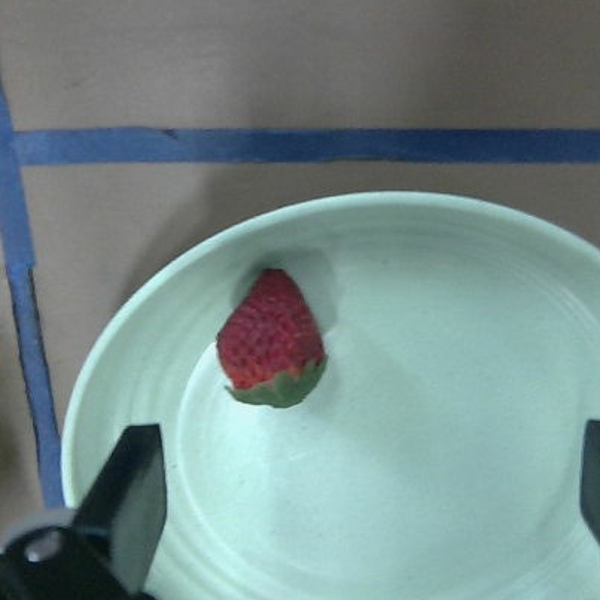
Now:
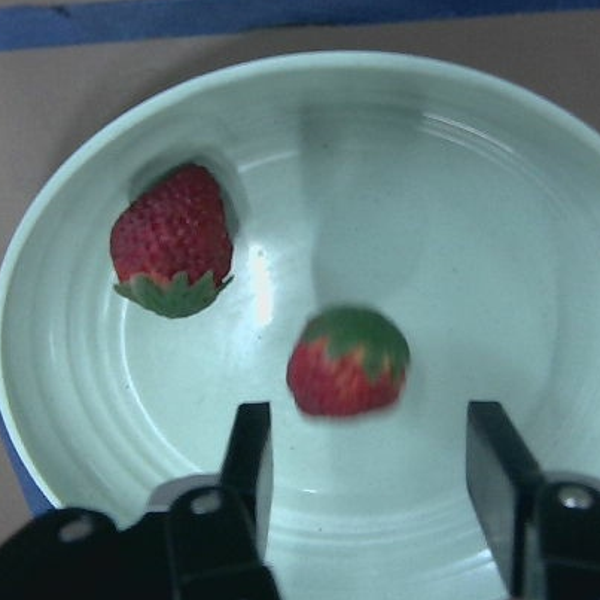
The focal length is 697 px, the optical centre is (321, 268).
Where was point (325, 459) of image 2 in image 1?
[354, 546]
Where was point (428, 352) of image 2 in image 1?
[460, 450]
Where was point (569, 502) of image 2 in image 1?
on the gripper
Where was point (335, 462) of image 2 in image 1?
[364, 549]
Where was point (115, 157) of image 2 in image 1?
[208, 263]
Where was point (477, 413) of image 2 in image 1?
on the gripper
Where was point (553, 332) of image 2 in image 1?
[575, 440]
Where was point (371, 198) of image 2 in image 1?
[423, 311]
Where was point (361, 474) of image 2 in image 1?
[386, 562]
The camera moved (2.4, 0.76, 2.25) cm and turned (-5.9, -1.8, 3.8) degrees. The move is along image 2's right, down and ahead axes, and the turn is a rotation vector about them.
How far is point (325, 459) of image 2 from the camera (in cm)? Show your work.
Same point in image 1: (354, 546)
Lens distortion: small
With the camera's turn undone = (354, 546) rotated by (5.9, 1.8, -3.8) degrees = (390, 463)
Parallax in x = 390 − 325 = 65 px
Pixels from centre = 390 − 321 = 69 px
Depth = (focal length × move right − pixels from centre × move ahead) ÷ parallax = (697 × 2.4 − 69 × 2.25) ÷ 65 = (1672.8 − 155.25) ÷ 65 = 1517.55 ÷ 65 = 23.3 cm
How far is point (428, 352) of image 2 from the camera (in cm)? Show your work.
Same point in image 1: (460, 450)
Lens distortion: small
With the camera's turn undone = (460, 450) rotated by (5.9, 1.8, -3.8) degrees = (489, 366)
Parallax in x = 489 − 428 = 61 px
Pixels from centre = 489 − 321 = 168 px
Depth = (focal length × move right − pixels from centre × move ahead) ÷ parallax = (697 × 2.4 − 168 × 2.25) ÷ 61 = (1672.8 − 378) ÷ 61 = 1294.8 ÷ 61 = 21.2 cm
